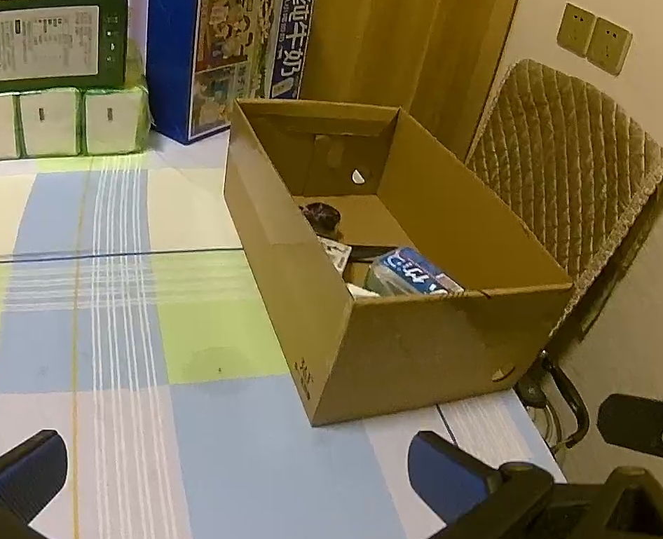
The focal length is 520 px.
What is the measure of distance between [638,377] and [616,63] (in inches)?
21.69

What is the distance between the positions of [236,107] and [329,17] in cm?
44.7

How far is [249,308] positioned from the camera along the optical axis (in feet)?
1.586

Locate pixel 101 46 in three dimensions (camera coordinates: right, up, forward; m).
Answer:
(-0.268, 0.279, 0.554)

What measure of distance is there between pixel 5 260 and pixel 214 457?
0.301m

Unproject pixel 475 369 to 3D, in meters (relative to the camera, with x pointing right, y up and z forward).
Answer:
(0.122, -0.080, 0.421)

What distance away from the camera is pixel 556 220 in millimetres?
892

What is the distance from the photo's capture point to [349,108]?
23.46 inches

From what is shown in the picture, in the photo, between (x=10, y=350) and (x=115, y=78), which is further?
(x=115, y=78)

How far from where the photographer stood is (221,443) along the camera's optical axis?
361mm

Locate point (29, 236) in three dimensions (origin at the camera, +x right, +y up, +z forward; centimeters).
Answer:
(-31.4, 4.0, 48.6)

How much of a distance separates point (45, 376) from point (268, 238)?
0.730ft

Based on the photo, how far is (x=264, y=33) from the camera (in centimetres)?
72.4

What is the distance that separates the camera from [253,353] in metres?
0.440

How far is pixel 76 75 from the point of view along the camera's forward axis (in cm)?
56.5

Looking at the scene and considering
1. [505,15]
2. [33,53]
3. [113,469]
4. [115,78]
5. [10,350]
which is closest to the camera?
[113,469]

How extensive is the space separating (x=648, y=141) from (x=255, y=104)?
62.2 cm

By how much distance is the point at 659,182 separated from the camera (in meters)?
0.698

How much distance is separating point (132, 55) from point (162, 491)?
64.3cm

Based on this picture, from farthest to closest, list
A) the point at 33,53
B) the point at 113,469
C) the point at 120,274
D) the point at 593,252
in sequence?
the point at 593,252, the point at 33,53, the point at 120,274, the point at 113,469

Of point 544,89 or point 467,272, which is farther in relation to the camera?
point 544,89

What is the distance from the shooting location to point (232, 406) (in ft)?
1.276
